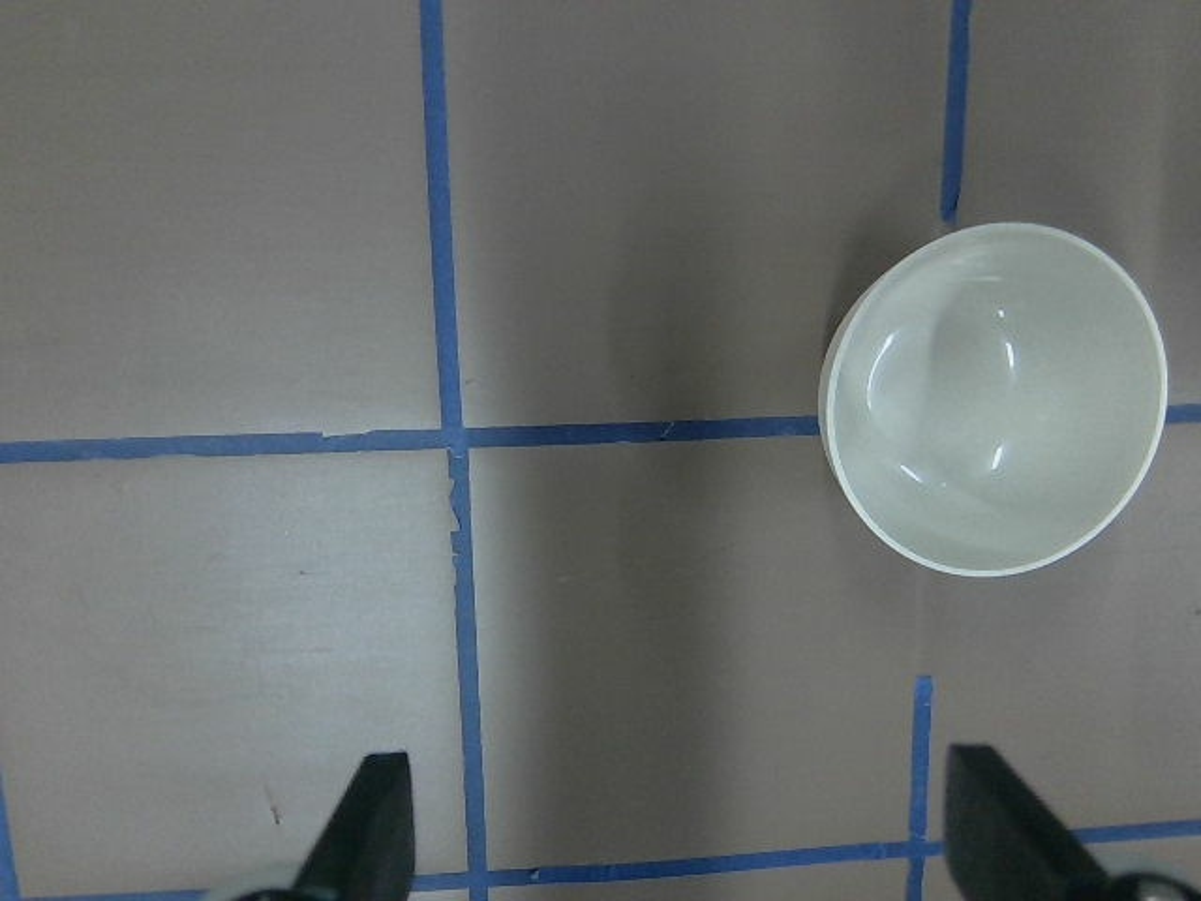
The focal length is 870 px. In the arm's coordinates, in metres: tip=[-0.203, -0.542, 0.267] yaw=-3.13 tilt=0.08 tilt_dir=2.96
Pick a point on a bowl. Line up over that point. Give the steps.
Bowl: at (995, 389)
Spot straight below the gripper: (589, 498)
Error right in the image ≈ 0.204 m
Error up in the image ≈ 0.050 m
Image right, in the arm's axes = (cos(yaw), sin(yaw)) = (cos(-3.13), sin(-3.13)) = (-1.000, -0.012)
Image up, in the arm's axes = (-sin(yaw), cos(yaw)) = (0.012, -1.000)
Move = error right · image right + error up · image up = 0.204 · (-1.000, -0.012) + 0.050 · (0.012, -1.000) = (-0.203, -0.052) m
Goal = tip + move = (-0.203, -0.542) + (-0.203, -0.052) = (-0.406, -0.594) m
Length of the move = √((-0.203)² + (-0.052)²) = 0.210 m
Lined up already (within 0.02 m)? 0.210 ≥ 0.02, so no
